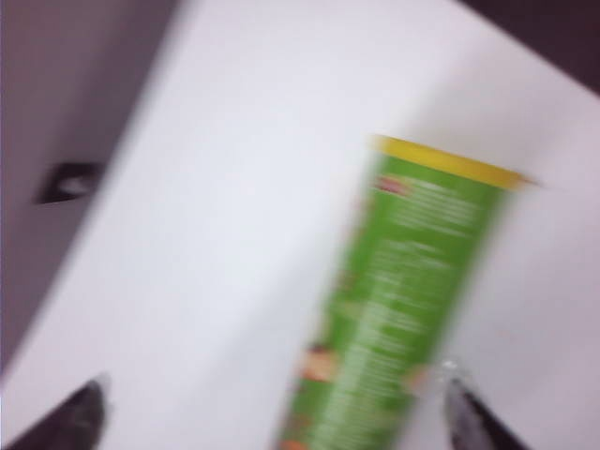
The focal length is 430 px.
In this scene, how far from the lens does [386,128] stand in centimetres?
26.3

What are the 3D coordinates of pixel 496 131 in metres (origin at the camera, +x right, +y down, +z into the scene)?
(0.106, -0.051, 0.237)

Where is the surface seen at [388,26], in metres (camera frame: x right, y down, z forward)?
(0.050, -0.119, 0.258)

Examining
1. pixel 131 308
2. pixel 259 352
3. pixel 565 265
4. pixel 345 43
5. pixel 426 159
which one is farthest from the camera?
pixel 131 308

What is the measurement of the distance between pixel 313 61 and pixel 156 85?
134 mm

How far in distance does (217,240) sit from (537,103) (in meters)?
0.226

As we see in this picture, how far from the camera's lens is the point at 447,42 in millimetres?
245

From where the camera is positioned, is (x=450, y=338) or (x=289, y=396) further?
(x=289, y=396)

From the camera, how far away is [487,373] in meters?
0.250

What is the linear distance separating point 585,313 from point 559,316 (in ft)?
0.041

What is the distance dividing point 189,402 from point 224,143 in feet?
0.690

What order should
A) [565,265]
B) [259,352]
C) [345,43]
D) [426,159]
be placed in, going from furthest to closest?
[259,352] → [345,43] → [565,265] → [426,159]

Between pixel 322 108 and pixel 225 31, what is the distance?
9.5 centimetres

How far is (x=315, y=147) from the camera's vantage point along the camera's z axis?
0.284 metres

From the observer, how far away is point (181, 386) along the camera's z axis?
1.151 ft

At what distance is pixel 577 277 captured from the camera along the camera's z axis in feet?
0.743

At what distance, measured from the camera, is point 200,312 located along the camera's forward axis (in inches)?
13.22

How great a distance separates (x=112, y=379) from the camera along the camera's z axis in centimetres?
38.3

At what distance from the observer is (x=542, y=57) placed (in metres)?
0.226

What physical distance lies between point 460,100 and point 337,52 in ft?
0.273

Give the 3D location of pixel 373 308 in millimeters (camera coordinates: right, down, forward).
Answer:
(33, 41, 203)
